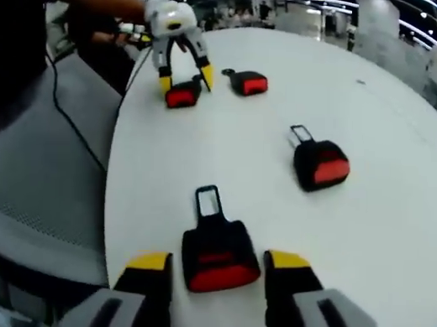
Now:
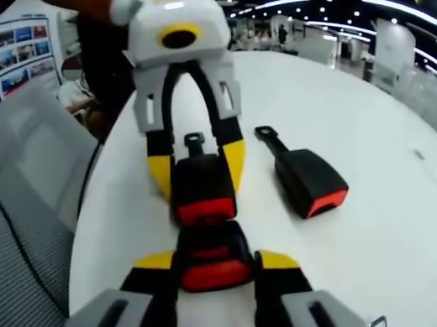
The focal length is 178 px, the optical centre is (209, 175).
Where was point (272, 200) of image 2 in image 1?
[231, 94]
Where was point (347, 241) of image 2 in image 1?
[276, 104]
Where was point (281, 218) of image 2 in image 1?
[236, 98]
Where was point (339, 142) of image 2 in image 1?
[281, 73]
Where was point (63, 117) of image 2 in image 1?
[98, 78]
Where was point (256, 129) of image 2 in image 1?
[225, 71]
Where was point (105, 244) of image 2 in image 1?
[142, 125]
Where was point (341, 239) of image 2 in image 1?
[272, 104]
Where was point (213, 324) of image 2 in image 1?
[204, 133]
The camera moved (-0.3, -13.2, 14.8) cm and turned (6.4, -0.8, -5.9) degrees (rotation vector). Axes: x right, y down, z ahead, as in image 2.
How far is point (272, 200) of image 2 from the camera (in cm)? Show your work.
Same point in image 1: (231, 94)
Lens distortion: too large to triangulate
Depth by eye ≈ 16.1 cm
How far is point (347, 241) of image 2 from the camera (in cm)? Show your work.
Same point in image 1: (276, 104)
Lens distortion: too large to triangulate
Depth by eye ≈ 11.6 cm
